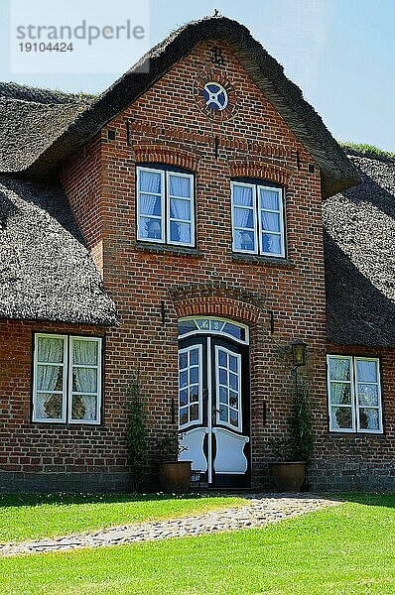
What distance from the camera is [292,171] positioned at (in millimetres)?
18203

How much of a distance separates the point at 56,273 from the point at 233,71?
17.9 feet

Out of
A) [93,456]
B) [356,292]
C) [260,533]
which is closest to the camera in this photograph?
[260,533]

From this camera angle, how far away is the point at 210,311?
1669cm

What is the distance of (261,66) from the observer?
17969 millimetres

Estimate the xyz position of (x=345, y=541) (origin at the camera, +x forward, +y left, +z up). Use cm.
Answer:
(1059, -158, -261)

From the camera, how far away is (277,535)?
10977 millimetres

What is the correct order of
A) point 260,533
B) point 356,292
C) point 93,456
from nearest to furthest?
point 260,533, point 93,456, point 356,292

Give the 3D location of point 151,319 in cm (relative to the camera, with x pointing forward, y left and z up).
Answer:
(1622, 75, -36)

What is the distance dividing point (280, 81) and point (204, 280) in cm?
404

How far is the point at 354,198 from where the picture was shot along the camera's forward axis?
21.8m

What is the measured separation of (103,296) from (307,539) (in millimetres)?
6130

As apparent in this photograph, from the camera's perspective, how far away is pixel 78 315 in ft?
48.2

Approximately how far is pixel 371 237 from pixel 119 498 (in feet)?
29.4

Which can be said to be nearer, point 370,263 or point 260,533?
point 260,533

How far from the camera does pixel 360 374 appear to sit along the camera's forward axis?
59.5 ft

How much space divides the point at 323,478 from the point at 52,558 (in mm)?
8271

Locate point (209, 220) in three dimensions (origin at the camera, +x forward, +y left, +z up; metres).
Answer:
(17.12, -0.21, 1.32)

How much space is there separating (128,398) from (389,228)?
26.3 feet

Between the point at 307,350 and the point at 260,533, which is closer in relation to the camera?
the point at 260,533

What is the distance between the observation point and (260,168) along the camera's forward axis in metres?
17.8

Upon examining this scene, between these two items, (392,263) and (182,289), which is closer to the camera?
(182,289)

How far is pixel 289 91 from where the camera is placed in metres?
18.1
